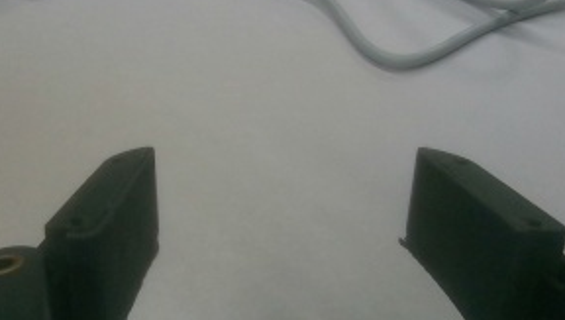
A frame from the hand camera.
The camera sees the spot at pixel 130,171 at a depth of 8.4 cm.
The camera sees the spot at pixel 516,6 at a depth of 28.2 cm.
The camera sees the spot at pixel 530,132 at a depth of 22.7 cm.
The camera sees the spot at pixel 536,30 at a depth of 28.0 cm.
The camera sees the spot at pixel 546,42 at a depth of 27.3 cm.
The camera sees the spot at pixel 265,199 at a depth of 20.1 cm.
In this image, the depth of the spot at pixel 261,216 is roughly 19.6 cm.
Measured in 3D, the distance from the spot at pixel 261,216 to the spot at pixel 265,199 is 0.9 cm.
